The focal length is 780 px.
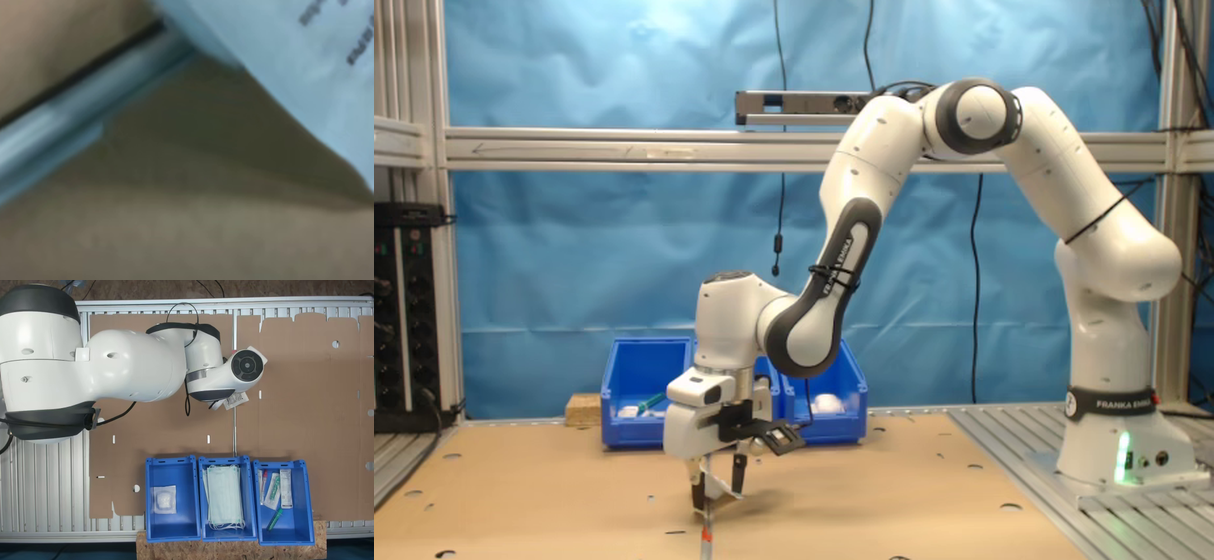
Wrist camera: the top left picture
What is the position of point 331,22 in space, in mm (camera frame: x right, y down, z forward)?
(21, -17, 112)

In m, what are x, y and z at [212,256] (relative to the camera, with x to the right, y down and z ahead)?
(0.003, 0.016, 0.107)

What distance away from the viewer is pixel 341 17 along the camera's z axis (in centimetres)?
11.3

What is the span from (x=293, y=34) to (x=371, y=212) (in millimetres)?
27

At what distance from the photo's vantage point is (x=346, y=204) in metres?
0.112

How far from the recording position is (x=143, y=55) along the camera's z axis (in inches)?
5.03

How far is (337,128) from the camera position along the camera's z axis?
0.112 m

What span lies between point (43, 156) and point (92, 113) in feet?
0.035

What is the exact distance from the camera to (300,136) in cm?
11.9

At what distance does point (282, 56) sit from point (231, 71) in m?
0.018

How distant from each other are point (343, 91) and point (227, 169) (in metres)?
0.020

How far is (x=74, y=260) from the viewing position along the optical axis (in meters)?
0.107

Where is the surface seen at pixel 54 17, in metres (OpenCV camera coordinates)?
(-0.023, -0.021, 0.133)

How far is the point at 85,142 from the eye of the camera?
0.118 meters

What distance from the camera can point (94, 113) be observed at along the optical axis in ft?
0.398

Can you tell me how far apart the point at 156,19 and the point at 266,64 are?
3.1 cm

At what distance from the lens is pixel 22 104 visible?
0.400ft
